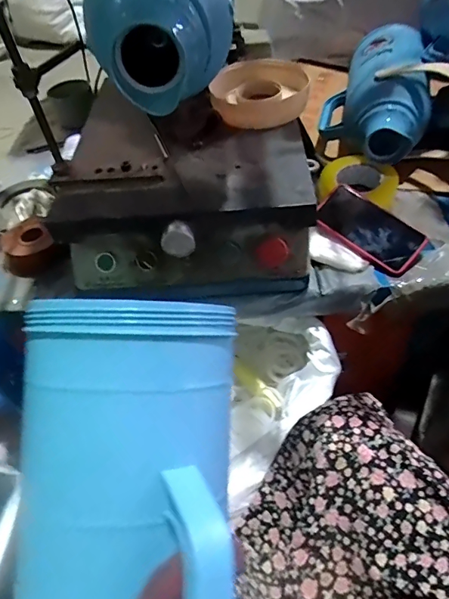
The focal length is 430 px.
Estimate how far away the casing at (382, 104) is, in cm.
80.8
